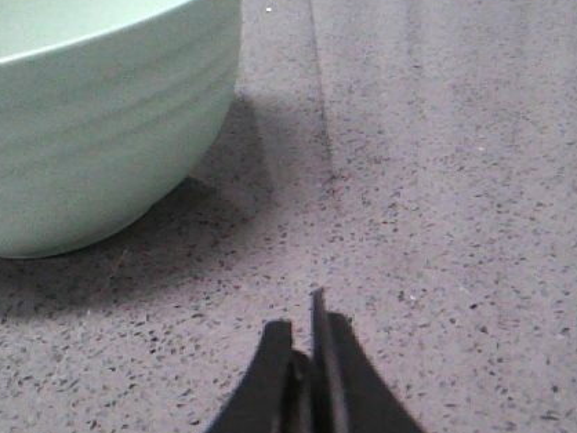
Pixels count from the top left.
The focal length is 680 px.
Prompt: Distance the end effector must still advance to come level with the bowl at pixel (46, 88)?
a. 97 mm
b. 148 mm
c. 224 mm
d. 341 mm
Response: a

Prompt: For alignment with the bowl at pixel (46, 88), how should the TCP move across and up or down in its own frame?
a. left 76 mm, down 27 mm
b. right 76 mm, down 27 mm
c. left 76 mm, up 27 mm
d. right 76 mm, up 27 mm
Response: c

